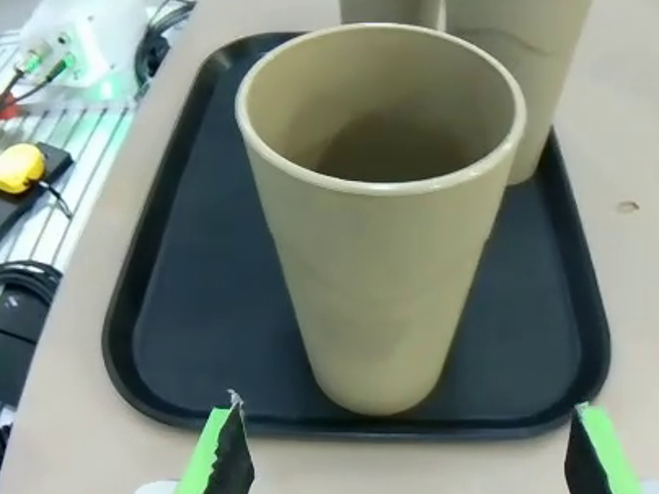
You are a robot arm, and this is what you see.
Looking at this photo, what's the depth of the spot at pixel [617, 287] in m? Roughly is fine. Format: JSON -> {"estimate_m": 0.31}
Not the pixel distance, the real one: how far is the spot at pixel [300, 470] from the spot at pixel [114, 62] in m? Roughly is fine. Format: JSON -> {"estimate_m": 0.61}
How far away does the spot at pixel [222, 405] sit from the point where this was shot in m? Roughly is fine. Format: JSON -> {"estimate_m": 0.28}
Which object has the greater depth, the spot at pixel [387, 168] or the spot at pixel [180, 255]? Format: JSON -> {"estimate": "spot at pixel [180, 255]"}
